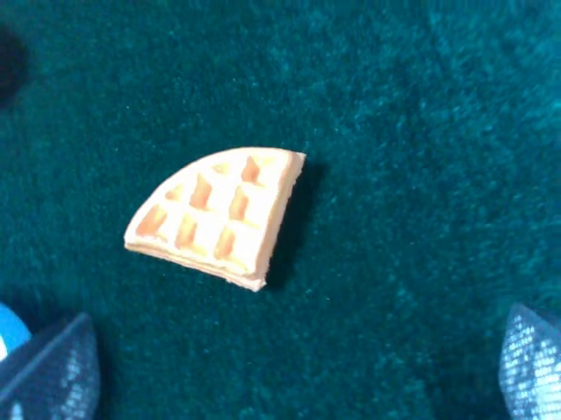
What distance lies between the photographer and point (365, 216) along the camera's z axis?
1.097 ft

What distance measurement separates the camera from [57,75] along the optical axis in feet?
1.133

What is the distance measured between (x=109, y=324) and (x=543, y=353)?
0.864 feet

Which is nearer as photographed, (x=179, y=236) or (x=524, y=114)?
(x=179, y=236)

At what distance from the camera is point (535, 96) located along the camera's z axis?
1.148 ft

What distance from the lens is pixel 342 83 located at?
34.8 centimetres

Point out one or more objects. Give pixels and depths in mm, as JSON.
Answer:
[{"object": "waffle", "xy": [215, 216], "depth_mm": 299}]

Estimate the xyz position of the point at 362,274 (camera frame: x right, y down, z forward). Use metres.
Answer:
(0.049, 0.039, 0.329)

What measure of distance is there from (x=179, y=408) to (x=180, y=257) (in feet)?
0.289

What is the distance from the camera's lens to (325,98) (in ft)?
1.134

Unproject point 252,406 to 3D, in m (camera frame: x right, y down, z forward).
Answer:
(-0.017, 0.115, 0.314)

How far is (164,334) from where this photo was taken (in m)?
0.319

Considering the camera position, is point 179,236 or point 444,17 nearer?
point 179,236

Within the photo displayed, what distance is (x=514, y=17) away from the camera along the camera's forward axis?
1.176 ft

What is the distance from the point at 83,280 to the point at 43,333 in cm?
23.0

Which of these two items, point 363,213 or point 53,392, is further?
point 363,213

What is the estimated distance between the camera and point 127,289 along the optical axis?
32.3cm

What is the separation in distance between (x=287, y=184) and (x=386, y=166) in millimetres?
71
